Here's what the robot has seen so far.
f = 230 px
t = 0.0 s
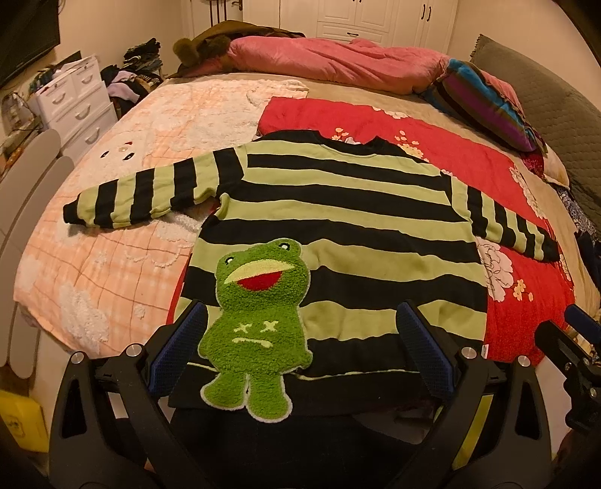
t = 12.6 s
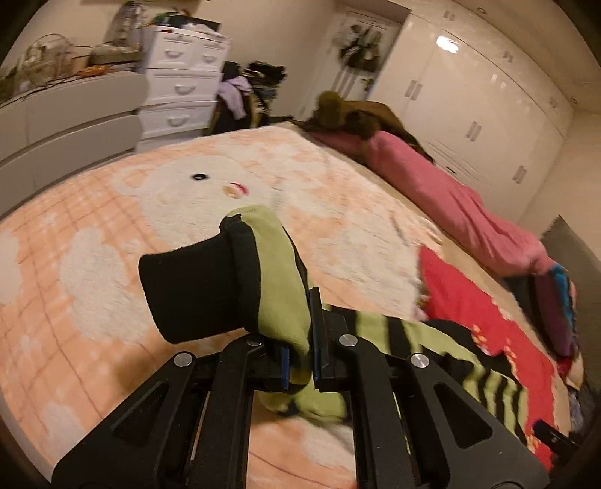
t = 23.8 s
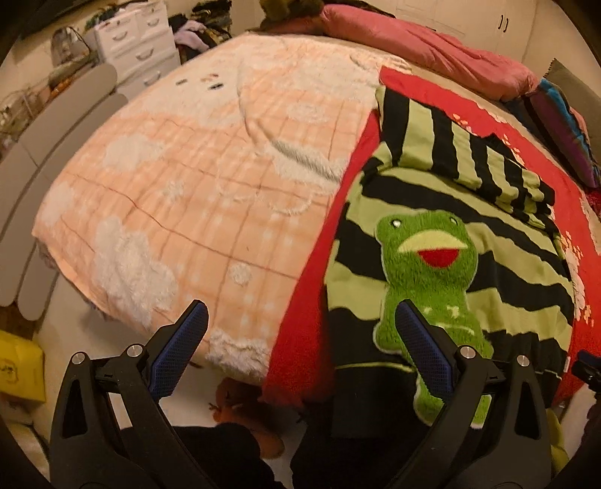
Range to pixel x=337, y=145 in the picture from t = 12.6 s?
88.1 cm
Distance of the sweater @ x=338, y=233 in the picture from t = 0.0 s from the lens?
30.0 cm
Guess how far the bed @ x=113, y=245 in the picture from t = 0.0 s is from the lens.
28.7 cm
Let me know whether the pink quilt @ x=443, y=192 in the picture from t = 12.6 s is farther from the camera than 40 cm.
Yes
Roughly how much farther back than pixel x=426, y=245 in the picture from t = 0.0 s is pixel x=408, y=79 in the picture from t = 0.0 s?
36.5 cm
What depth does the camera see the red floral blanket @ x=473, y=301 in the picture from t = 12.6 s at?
42.2 cm
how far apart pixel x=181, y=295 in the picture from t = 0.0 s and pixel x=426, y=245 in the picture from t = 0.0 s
33.7 cm
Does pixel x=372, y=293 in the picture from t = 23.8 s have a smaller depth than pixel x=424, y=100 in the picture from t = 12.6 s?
Yes
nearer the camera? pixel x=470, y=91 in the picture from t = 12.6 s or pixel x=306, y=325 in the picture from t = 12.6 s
Pixel x=306, y=325 in the picture from t = 12.6 s
